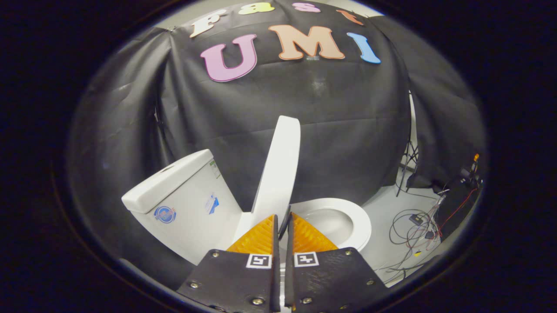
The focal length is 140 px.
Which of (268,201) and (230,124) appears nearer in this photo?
(268,201)

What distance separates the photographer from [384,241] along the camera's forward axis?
547 mm

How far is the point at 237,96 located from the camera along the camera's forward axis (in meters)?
0.637

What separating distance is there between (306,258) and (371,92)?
90.6cm

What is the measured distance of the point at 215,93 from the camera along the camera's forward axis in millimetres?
621

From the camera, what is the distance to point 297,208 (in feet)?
1.755

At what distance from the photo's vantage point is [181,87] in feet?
1.768

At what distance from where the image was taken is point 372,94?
0.613m

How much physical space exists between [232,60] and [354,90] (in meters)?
0.693

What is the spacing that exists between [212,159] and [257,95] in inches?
16.84

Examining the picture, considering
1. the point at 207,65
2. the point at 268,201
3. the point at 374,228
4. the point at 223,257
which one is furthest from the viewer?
the point at 374,228

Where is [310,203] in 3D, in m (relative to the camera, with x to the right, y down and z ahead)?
(0.111, 0.189, 0.538)

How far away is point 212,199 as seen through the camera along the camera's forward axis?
398 mm

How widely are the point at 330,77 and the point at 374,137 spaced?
1.531ft

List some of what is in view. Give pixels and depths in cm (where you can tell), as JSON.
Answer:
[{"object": "pale floor", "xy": [383, 200], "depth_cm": 90.7}, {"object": "seat ring", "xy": [358, 221]}, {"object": "cistern", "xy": [182, 195], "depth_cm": 27.7}]

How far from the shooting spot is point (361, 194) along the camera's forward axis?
0.872 m

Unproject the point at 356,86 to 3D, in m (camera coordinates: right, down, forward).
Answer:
(0.409, -0.479, 0.604)
